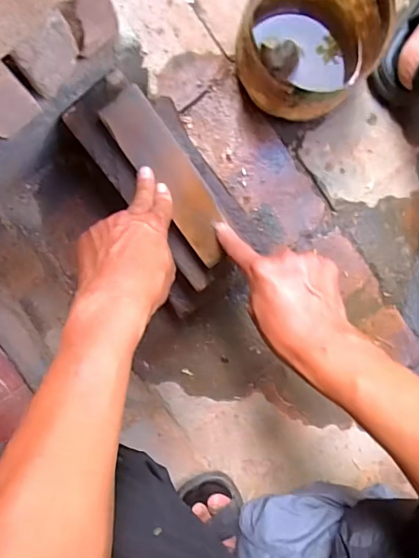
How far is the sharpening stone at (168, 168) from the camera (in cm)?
49.7
